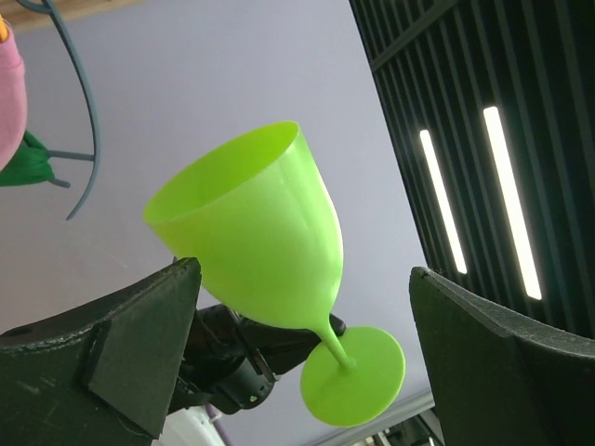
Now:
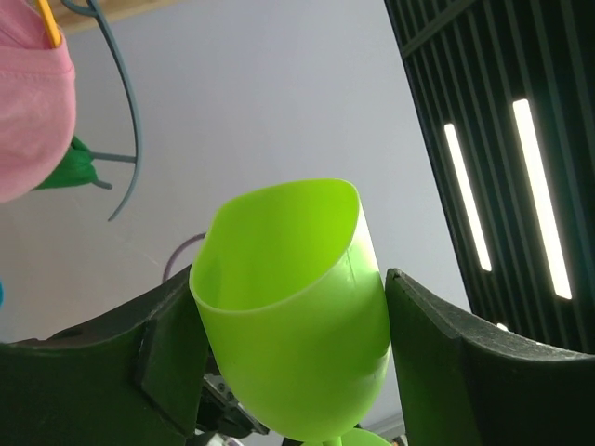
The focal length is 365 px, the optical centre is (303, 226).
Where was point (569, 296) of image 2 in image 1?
[539, 297]
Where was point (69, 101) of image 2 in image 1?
[18, 96]
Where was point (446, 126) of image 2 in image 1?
[422, 132]
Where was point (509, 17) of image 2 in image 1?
[478, 28]
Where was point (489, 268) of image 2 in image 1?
[464, 271]
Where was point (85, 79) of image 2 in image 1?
[51, 80]
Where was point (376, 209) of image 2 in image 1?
[345, 211]
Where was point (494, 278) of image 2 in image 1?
[469, 280]
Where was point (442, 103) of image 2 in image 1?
[417, 110]
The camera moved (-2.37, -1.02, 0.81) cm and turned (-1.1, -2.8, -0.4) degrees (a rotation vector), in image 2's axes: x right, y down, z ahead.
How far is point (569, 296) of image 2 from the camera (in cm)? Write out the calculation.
Match in image 1: (539, 297)
Lens distortion: small
Without the rotation = (539, 297) rotated by (1.1, 2.8, 0.4) degrees = (564, 294)
Disparity in x = 564 - 569 = -5 px, too small to triangulate
Depth by eye ≈ 211.7 cm
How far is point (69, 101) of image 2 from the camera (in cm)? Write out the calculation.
Match in image 1: (18, 96)
Lens distortion: small
Without the rotation = (18, 96) rotated by (1.1, 2.8, 0.4) degrees = (45, 91)
Disparity in x = 45 - 69 = -24 px
Pixels from centre = 45 - 303 = -258 px
Depth = (focal length * move right - pixels from centre * move ahead) / disparity = (365 * (-2.37) - (-258) * 0.81) / (-24) = (-865.05 - (-208.98)) / (-24) = -656.07 / (-24) = 27.3 cm
